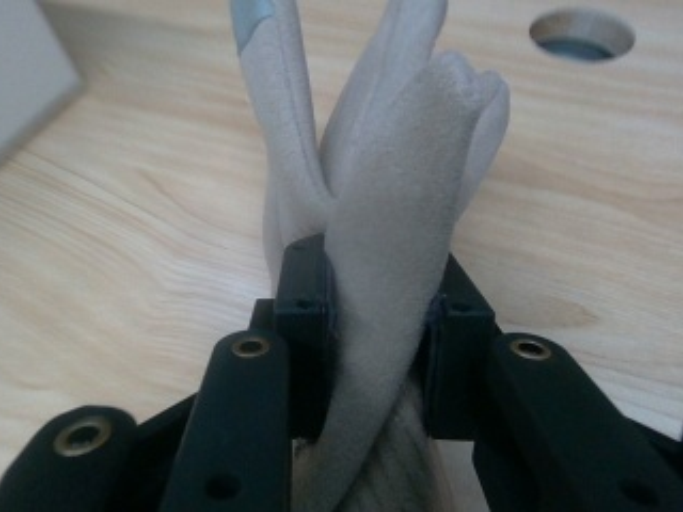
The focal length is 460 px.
* **measured depth of the spot at pixel (267, 359):** 6.9 cm
* **measured depth of the spot at pixel (227, 327):** 16.0 cm
* **measured depth of the spot at pixel (506, 265):** 16.8 cm
* **measured depth of the spot at pixel (319, 88):** 23.2 cm
* **measured depth of the spot at pixel (84, 321):** 16.3 cm
